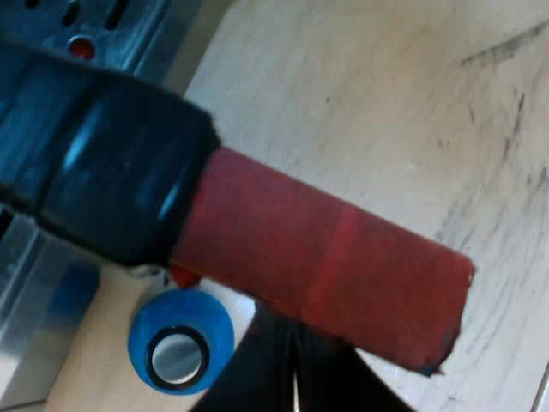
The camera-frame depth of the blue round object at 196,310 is 0.245 m.
